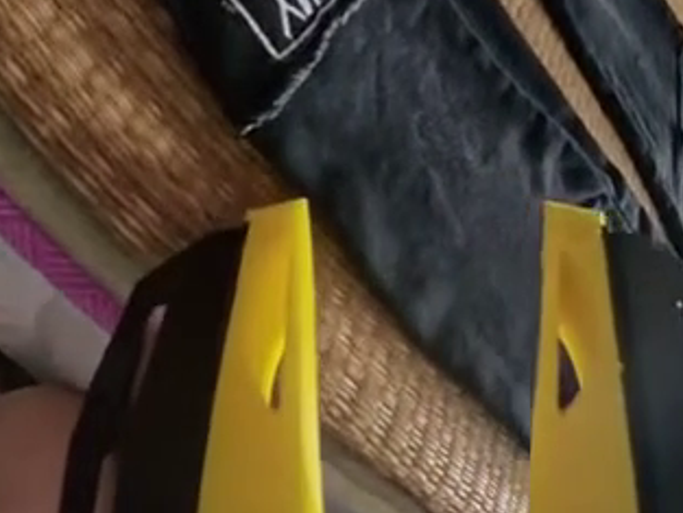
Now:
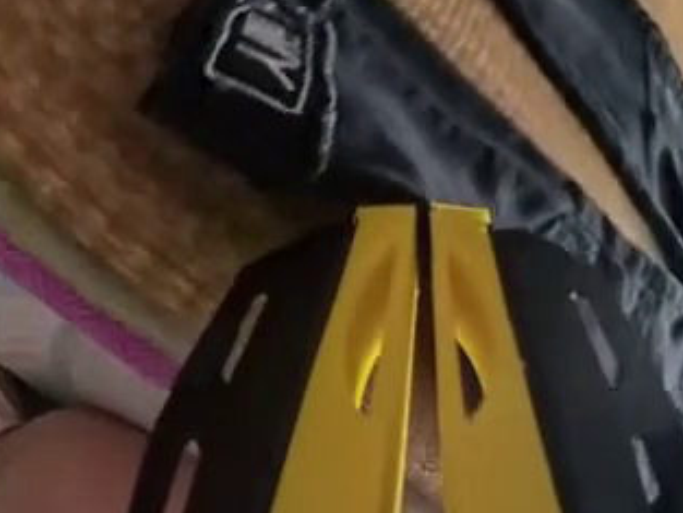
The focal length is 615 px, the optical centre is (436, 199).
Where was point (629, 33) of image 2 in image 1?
[665, 45]
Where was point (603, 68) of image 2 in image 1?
[639, 77]
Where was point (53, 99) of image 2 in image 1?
[65, 32]
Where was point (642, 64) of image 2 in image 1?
[675, 77]
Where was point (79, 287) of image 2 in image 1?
[72, 247]
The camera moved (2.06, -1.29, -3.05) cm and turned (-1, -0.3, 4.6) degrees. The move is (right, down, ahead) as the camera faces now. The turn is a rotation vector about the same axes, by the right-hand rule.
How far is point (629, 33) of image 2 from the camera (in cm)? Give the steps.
In image 1: (665, 45)
Lens distortion: too large to triangulate
Depth by eye: about 70.3 cm
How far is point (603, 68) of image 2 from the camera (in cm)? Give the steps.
In image 1: (639, 77)
Lens distortion: too large to triangulate
Depth by eye: about 61.9 cm
